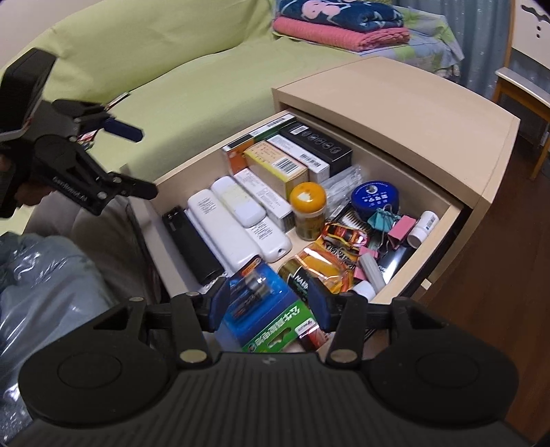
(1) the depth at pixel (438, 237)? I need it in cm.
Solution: 23.5 centimeters.
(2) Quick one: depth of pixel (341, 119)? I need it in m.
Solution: 0.340 meters.
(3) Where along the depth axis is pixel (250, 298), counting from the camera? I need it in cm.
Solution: 26.4 centimeters.
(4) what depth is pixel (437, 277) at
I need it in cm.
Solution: 33.9 centimeters.
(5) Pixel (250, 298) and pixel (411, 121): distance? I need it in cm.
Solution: 31.7 centimeters.
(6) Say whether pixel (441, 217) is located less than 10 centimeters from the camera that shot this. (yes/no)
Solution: No.
